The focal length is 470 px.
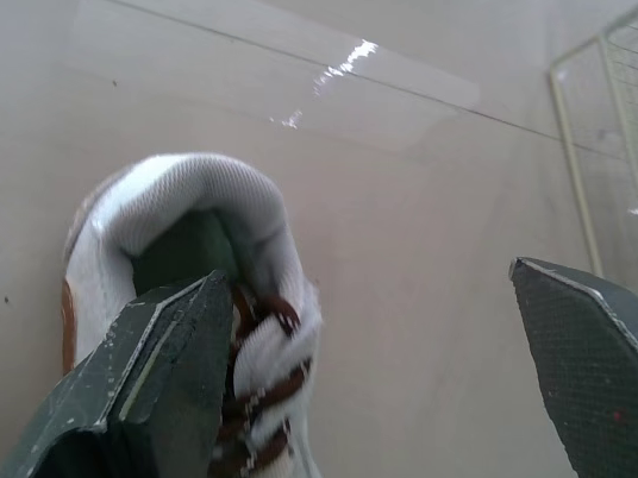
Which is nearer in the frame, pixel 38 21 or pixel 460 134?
pixel 38 21

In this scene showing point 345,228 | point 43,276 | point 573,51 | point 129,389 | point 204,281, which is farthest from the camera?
point 573,51

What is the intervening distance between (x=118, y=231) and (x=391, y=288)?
114 millimetres

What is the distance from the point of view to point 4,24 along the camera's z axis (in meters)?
0.147

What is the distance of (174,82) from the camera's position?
17.0 cm

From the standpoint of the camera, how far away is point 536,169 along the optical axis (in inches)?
10.14

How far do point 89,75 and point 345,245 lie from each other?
0.107 meters

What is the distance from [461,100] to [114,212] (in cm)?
19.0

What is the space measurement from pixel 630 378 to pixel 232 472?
8.2 centimetres

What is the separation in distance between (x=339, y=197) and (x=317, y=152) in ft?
0.066

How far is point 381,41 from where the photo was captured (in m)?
0.224

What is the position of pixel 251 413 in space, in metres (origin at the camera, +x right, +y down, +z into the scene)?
(-0.015, 0.038, 0.104)

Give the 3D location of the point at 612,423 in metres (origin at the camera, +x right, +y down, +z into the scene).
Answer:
(0.042, 0.027, 0.066)

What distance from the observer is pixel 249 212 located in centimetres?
11.7

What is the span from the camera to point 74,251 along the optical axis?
0.113 m

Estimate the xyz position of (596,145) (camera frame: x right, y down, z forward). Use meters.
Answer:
(0.169, -0.057, 0.285)

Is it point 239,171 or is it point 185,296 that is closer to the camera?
point 185,296

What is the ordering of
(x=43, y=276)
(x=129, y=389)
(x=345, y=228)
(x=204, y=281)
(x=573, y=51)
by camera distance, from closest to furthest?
(x=129, y=389) → (x=204, y=281) → (x=43, y=276) → (x=345, y=228) → (x=573, y=51)

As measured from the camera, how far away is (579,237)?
259 mm

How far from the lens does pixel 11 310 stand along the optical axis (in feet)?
0.418

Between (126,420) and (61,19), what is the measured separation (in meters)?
0.149

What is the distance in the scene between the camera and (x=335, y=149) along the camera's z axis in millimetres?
196
